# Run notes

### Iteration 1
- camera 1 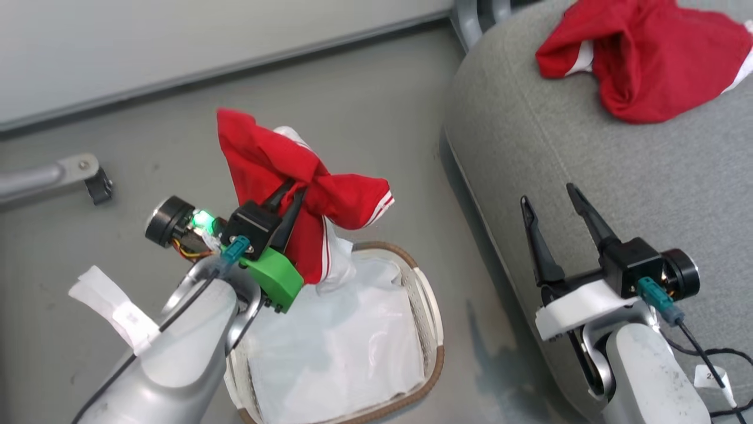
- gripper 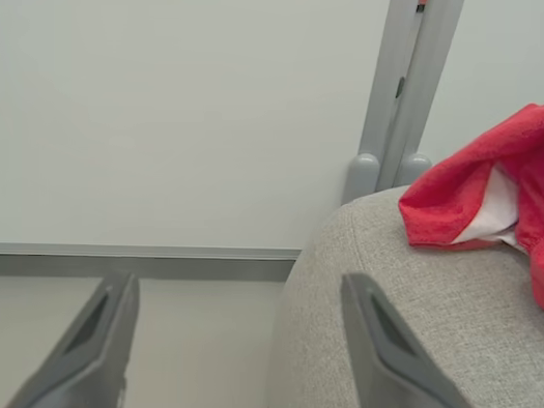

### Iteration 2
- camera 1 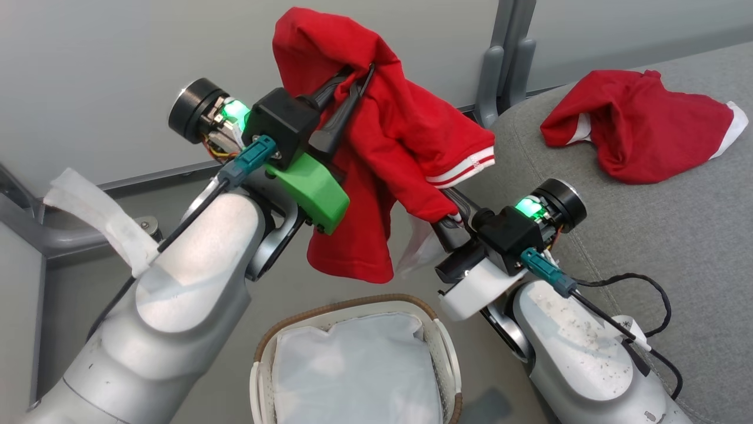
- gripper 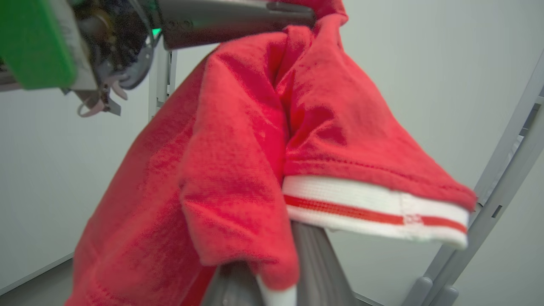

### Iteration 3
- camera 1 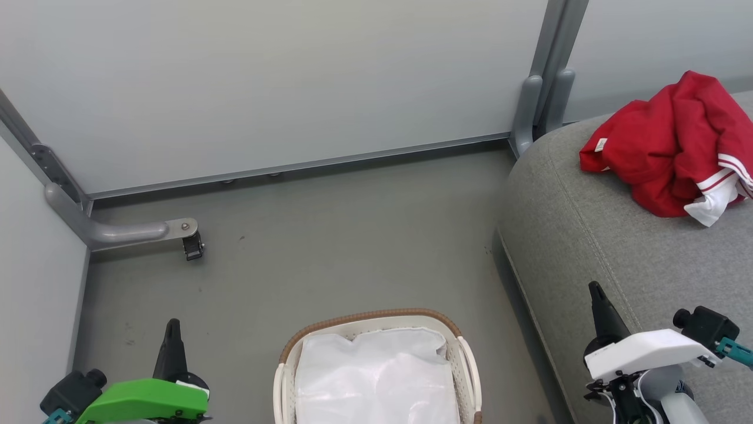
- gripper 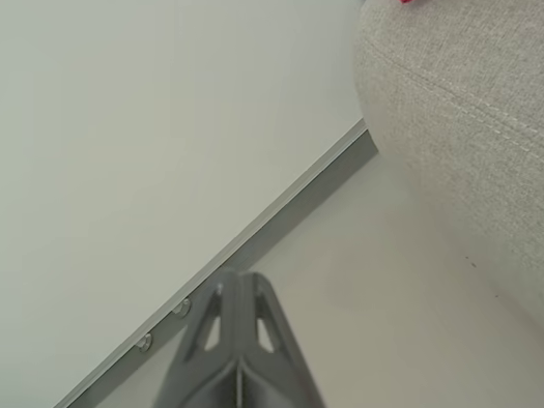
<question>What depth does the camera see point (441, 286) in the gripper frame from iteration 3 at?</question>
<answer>~60.2 cm</answer>
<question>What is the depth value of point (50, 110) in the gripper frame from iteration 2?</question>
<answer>~43.8 cm</answer>
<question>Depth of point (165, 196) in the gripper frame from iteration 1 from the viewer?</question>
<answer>~68.4 cm</answer>
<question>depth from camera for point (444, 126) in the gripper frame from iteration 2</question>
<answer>~48.8 cm</answer>
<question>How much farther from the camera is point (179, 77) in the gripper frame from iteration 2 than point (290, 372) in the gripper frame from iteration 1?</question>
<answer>34.3 cm</answer>
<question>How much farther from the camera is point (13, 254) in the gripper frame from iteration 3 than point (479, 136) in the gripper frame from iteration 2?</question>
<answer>23.6 cm</answer>
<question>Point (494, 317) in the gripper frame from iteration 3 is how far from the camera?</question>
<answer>~54.2 cm</answer>
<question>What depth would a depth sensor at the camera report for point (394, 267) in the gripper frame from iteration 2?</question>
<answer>~59.8 cm</answer>
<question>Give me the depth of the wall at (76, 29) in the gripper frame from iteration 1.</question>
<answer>~55.9 cm</answer>
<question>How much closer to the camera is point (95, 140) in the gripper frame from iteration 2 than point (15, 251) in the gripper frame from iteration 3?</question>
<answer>15.5 cm</answer>
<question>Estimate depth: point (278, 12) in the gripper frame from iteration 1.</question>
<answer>~57.8 cm</answer>
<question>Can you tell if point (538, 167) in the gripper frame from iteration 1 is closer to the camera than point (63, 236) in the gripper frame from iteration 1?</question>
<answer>yes</answer>
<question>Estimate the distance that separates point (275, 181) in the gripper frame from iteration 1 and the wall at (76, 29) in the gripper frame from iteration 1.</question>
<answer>~30.6 cm</answer>
